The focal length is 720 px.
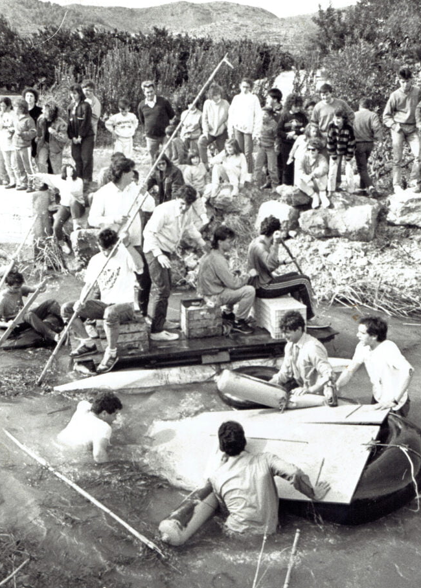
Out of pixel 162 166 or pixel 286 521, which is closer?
pixel 286 521

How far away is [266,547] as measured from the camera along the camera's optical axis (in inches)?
245

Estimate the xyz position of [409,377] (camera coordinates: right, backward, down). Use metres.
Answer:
(1.94, -7.07, 0.82)

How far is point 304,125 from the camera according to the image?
41.3 feet

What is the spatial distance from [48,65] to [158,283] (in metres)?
13.6

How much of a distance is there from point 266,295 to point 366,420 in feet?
9.71

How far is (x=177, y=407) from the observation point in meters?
8.63

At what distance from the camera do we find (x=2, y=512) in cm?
662

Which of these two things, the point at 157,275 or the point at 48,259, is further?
the point at 48,259

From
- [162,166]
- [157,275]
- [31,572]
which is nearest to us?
[31,572]

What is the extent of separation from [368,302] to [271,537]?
5989 millimetres

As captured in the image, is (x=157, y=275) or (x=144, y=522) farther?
(x=157, y=275)

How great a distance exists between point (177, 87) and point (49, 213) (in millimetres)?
6819

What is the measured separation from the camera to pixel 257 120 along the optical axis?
12732 millimetres

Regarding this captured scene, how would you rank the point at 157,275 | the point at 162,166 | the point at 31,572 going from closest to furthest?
the point at 31,572 < the point at 157,275 < the point at 162,166

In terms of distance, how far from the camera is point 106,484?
708 cm

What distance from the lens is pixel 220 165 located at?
12.8 meters

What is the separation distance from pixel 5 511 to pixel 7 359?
332 centimetres

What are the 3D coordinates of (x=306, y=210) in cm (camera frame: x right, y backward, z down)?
(172, -1296, -151)

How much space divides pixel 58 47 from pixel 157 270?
1413 cm

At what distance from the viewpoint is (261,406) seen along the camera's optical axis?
8.03 metres

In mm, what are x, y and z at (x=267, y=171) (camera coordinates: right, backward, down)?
(1087, -13619, -2323)

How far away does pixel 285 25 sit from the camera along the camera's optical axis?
26.3 meters
